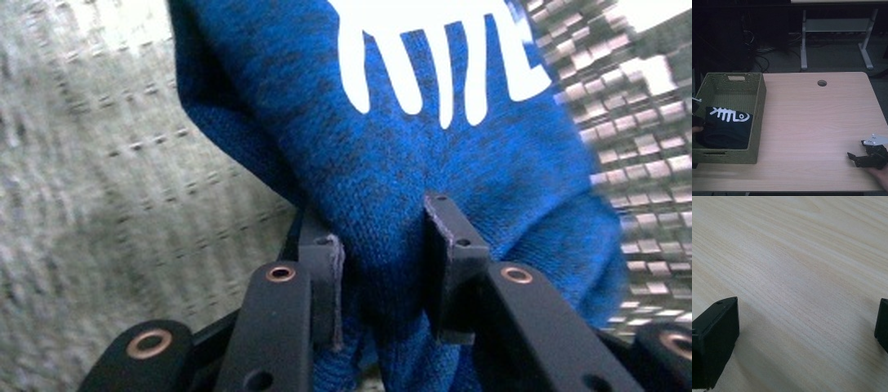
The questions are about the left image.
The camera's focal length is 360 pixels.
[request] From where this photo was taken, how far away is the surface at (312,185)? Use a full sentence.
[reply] The picture puts the surface at (312,185) at a depth of 8.5 centimetres.
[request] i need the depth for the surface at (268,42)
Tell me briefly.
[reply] The scene depth at the surface at (268,42) is 7.9 centimetres.
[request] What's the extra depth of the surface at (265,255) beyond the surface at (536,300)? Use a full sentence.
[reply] The depth of the surface at (265,255) exceeds that of the surface at (536,300) by 11.3 centimetres.
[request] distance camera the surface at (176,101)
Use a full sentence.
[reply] The estimated depth of the surface at (176,101) from the camera is 17.3 centimetres.
